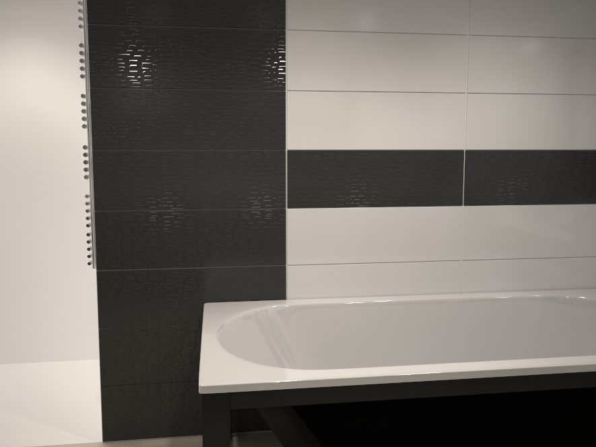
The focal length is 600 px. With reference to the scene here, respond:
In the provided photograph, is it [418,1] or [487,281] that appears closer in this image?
[418,1]

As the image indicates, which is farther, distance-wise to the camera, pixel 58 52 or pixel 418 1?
pixel 58 52

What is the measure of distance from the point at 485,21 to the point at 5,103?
2.90m

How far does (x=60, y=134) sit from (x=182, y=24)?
5.04 feet

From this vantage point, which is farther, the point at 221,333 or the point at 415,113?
the point at 415,113

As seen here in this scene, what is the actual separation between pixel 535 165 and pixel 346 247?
1059 millimetres

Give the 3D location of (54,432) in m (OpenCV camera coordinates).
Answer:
(-1.22, 1.05, 3.03)

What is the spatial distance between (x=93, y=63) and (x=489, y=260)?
2.14 m

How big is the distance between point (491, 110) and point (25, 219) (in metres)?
2.92

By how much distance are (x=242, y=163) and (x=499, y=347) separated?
157 centimetres

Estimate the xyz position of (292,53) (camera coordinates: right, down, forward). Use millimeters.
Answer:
(-25, -799, 2788)

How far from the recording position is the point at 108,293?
282 centimetres

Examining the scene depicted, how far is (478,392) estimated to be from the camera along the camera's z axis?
2.05 meters

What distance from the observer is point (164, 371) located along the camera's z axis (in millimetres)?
2902

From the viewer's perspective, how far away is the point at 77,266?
395 cm

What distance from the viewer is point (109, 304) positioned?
2.82 metres

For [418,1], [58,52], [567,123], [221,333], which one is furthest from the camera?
[58,52]

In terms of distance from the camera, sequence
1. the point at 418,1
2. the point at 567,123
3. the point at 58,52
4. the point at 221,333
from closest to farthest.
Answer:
the point at 221,333 → the point at 418,1 → the point at 567,123 → the point at 58,52

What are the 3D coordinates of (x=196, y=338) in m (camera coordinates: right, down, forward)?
(-0.49, 0.56, 2.90)

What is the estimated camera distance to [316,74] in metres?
2.82

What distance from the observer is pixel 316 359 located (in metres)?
2.87

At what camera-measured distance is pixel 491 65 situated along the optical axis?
2928 mm

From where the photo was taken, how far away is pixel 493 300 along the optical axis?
299 cm
